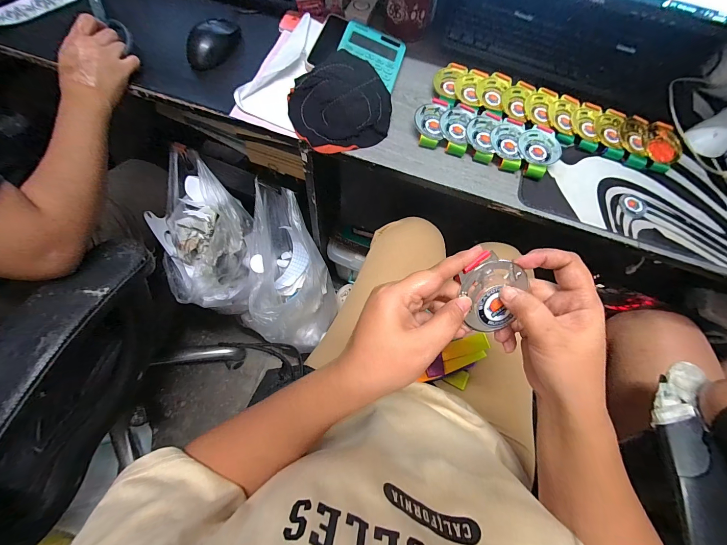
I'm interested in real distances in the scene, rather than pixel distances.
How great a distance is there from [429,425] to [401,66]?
0.57 meters

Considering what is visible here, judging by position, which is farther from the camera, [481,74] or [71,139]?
[481,74]

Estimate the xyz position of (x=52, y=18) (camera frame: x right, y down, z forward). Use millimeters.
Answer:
(-533, -436, 529)

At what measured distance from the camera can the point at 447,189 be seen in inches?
18.01

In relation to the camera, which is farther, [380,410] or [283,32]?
[283,32]

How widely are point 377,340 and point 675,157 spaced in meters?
0.58

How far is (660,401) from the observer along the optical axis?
15.32 inches

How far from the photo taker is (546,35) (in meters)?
0.54

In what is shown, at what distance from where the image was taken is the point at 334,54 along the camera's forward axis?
49.0 cm

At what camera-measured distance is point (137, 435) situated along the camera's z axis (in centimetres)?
84.3

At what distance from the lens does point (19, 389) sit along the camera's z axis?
321 millimetres

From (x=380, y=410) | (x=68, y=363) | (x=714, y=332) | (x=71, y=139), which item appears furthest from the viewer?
(x=714, y=332)

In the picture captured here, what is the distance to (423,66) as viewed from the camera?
55.2 centimetres

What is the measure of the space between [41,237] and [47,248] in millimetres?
16

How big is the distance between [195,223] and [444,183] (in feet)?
1.60

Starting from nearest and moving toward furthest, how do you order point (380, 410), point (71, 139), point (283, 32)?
point (380, 410)
point (71, 139)
point (283, 32)

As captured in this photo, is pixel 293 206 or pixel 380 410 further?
pixel 293 206

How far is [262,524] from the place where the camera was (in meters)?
0.19

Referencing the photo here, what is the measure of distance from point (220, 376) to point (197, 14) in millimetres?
889

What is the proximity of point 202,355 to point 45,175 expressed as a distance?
0.60 meters

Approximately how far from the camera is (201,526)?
0.20 m

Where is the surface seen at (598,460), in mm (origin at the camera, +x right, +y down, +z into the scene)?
(187, 149, 245)

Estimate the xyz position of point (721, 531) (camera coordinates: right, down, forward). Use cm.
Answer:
(37.8, 27.3, 32.6)
